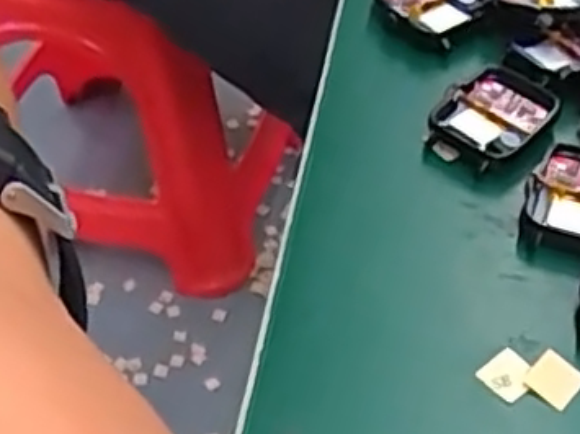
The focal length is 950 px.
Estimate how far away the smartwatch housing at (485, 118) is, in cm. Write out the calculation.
Edge pixels: (520, 76), (447, 161)
Real span ~ 4.2 cm
Span in the image = sqrt((520 - 447)**2 + (161 - 76)**2) = 112 px
Distance = focal length * real span / span in the image = 950 * 4.2 / 112 = 35.6 cm
